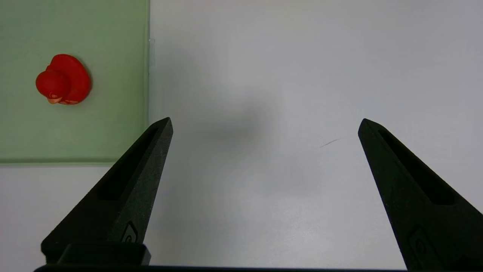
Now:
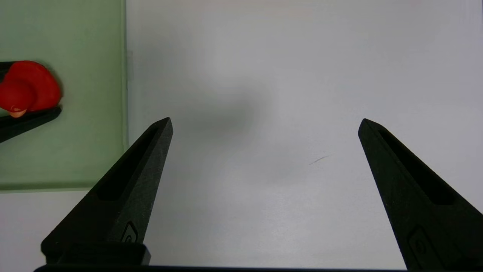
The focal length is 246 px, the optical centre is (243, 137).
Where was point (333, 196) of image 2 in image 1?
[340, 184]
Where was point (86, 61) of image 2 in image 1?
[114, 56]
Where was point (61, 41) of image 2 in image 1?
[93, 40]
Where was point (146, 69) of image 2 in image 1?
[166, 64]
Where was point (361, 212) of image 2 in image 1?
[369, 201]
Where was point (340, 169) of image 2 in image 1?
[348, 158]
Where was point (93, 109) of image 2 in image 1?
[118, 99]
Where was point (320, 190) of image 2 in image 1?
[328, 178]
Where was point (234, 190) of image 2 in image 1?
[244, 176]
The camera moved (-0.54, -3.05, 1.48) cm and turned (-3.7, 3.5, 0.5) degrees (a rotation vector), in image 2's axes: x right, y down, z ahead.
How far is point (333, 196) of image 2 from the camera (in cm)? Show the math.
Same point in image 1: (340, 184)
Lens distortion: small
With the camera's turn undone = (340, 184) rotated by (3.7, -3.5, -0.5) degrees = (322, 166)
Disparity in y = 166 - 196 = -30 px
Pixels from centre = 166 - 137 = 29 px
Depth = (focal length * move down - pixels from centre * move ahead) / disparity = (246 * (-3.05) - 29 * 1.48) / (-30) = (-750.3 - 42.92) / (-30) = -793.22 / (-30) = 26.4 cm
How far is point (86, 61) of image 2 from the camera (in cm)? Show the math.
Same point in image 1: (114, 56)
Lens distortion: small
With the camera's turn undone = (114, 56) rotated by (3.7, -3.5, -0.5) degrees = (90, 36)
Disparity in y = 36 - 61 = -25 px
Pixels from centre = 36 - 137 = -101 px
Depth = (focal length * move down - pixels from centre * move ahead) / disparity = (246 * (-3.05) - (-101) * 1.48) / (-25) = (-750.3 - (-149.48)) / (-25) = -600.82 / (-25) = 24.0 cm
